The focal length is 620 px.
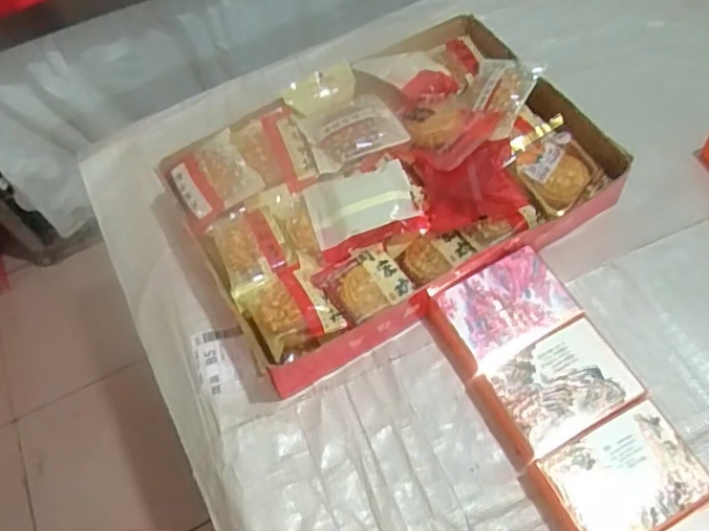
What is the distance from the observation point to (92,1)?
3.811 ft

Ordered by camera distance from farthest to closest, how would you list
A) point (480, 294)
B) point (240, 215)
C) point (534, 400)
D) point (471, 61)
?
point (471, 61) > point (240, 215) > point (480, 294) > point (534, 400)

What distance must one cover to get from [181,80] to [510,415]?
3.645ft

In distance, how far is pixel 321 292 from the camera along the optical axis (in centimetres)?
69.8

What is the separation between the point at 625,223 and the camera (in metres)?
0.752

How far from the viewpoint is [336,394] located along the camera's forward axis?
26.96 inches

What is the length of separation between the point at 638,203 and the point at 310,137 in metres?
0.413

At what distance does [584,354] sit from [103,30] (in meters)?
1.089

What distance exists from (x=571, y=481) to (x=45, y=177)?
1.284 m

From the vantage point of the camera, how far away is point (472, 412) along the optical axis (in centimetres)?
65.9

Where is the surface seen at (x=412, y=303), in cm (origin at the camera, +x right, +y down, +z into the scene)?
(6.2, 4.0, 66.7)

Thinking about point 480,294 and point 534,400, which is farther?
point 480,294

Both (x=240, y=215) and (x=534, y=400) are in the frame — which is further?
(x=240, y=215)

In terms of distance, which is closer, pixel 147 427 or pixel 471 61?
pixel 471 61

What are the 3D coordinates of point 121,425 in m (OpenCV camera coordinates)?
(-0.519, 0.357, 1.410)

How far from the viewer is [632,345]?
68.0cm

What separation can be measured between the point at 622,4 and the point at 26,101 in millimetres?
1123

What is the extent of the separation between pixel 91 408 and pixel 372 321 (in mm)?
1026

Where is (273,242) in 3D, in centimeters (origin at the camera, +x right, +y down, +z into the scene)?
(-9.5, -2.7, 73.5)

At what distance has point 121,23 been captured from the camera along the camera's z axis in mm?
1231

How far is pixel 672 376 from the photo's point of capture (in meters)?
0.657

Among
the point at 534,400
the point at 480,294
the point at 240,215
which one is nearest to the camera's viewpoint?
the point at 534,400

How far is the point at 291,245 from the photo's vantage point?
0.741 metres
